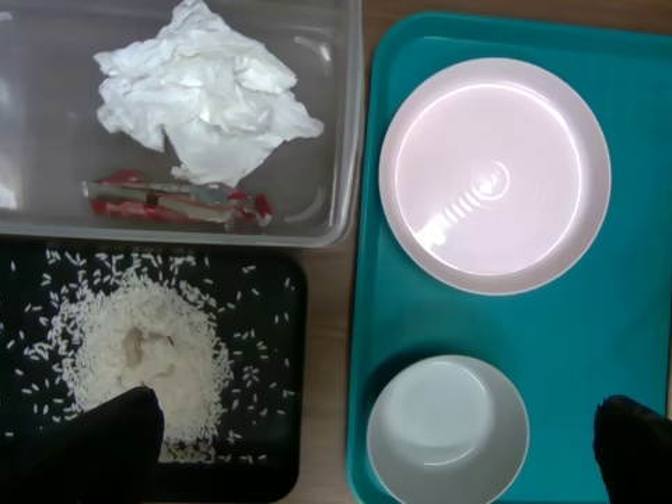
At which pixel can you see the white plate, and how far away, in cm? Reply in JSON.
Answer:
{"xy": [494, 171], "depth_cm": 36.6}

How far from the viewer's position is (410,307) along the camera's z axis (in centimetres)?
37.1

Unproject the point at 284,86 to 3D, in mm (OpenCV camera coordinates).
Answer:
(-38, -126, 350)

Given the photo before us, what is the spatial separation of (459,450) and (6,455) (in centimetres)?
36.0

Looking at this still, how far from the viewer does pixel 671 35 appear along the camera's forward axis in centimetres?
36.4

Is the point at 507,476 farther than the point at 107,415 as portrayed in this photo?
Yes

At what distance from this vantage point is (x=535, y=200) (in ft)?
1.20

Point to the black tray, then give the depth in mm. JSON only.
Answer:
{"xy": [280, 419], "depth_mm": 375}

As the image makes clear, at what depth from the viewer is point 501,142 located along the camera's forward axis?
14.37 inches

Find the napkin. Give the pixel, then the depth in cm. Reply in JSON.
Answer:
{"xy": [198, 91], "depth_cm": 33.8}

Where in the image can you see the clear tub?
(16, 140)

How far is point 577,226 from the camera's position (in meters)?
0.36

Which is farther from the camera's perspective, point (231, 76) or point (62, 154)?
point (62, 154)

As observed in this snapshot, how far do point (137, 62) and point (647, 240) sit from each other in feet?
1.39

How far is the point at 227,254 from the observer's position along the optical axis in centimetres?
37.3

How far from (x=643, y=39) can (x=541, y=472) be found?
37.7 cm

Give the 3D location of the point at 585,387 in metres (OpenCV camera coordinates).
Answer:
(0.214, 0.116, 0.369)

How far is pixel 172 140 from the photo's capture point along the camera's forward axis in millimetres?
338

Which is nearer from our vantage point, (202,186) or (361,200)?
(202,186)

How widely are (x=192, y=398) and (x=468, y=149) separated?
30.0 cm

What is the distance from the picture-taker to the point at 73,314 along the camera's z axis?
0.38m
